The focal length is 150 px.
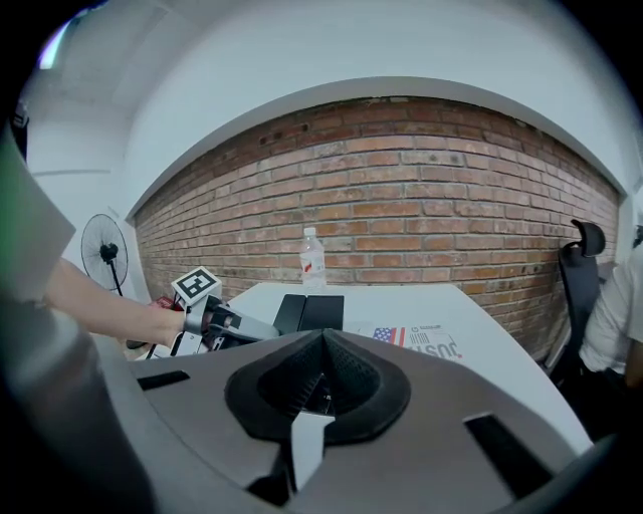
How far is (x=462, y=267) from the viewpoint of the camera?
0.44 metres

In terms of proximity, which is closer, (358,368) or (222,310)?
(358,368)

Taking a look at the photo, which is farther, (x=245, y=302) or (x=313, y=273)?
(x=245, y=302)

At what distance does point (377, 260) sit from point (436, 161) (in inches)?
16.25

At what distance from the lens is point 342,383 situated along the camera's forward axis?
0.255ft

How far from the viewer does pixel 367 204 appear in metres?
0.49

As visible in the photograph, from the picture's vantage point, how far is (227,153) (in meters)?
0.60

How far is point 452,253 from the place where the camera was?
44.3cm

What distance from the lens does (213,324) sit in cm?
17.7

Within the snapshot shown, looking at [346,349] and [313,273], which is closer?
[346,349]

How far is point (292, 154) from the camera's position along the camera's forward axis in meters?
0.52

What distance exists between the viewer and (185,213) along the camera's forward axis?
0.77 meters

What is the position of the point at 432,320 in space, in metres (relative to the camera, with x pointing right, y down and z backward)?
(0.266, 0.157, -0.303)

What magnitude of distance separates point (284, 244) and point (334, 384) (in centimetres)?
56.4

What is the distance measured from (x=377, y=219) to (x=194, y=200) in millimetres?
1007

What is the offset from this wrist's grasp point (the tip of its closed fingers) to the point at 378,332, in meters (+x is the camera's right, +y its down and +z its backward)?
(0.111, 0.091, -0.150)

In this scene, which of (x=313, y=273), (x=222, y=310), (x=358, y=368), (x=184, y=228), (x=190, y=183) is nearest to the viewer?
(x=358, y=368)

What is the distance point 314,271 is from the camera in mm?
413

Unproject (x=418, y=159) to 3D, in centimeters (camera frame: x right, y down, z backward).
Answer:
(32.6, -32.9, -41.3)

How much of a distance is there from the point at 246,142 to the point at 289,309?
0.75m

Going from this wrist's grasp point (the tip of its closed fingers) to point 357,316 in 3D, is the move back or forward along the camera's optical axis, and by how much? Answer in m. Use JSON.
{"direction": "forward", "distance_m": 0.267}

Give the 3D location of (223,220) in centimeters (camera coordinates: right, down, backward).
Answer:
(-50.1, -18.1, -68.0)

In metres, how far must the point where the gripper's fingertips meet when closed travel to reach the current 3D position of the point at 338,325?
0.14

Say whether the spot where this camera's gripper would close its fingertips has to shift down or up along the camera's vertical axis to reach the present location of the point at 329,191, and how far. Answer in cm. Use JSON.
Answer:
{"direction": "up", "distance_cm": 28.5}

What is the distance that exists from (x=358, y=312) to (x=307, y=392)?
33.3 cm

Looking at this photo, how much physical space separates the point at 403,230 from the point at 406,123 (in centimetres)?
38.8

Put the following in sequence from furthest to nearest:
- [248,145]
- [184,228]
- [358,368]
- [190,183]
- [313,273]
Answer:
[184,228] > [190,183] > [248,145] > [313,273] > [358,368]
